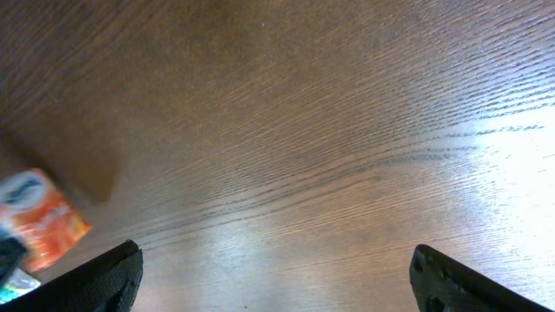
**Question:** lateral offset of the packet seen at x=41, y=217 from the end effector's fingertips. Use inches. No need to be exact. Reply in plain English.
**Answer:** My estimate is 8 inches left.

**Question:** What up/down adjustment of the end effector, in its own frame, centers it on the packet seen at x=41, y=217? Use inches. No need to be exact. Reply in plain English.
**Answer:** The gripper should go 3 inches down.

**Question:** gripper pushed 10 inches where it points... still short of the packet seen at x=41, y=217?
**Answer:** no

